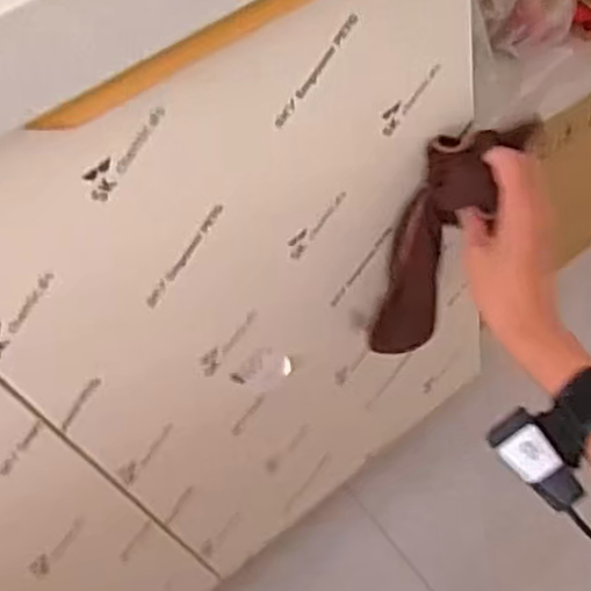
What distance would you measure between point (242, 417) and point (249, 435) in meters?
0.036

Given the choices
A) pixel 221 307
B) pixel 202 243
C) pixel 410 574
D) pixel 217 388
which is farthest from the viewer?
pixel 410 574

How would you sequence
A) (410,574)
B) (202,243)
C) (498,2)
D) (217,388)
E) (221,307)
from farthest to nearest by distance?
(410,574) → (498,2) → (217,388) → (221,307) → (202,243)

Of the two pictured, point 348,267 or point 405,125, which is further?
point 348,267

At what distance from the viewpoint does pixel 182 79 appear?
43.3 centimetres

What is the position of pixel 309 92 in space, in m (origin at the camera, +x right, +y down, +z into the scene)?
(0.010, -0.122, 0.492)

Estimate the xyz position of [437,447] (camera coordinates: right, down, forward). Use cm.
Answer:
(17.9, 18.9, 101.5)

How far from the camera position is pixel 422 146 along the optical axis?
0.583 metres

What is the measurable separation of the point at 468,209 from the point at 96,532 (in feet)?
1.247

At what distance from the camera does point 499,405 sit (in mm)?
1006

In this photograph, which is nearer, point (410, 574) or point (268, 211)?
point (268, 211)

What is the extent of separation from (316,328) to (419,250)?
108 millimetres

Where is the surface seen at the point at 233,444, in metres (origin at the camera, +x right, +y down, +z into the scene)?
(-0.048, 0.125, 0.722)

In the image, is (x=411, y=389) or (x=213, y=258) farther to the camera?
(x=411, y=389)

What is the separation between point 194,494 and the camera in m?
0.738

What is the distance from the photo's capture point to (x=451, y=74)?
549 millimetres

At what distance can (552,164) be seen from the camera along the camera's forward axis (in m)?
0.931

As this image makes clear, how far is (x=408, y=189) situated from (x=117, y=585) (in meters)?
0.431

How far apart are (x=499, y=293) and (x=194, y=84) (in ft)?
0.811

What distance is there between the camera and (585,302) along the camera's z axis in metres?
1.237

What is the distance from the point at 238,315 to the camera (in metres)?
0.604

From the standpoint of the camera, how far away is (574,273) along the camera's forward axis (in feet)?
4.092

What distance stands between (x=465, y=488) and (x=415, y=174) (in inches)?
21.30
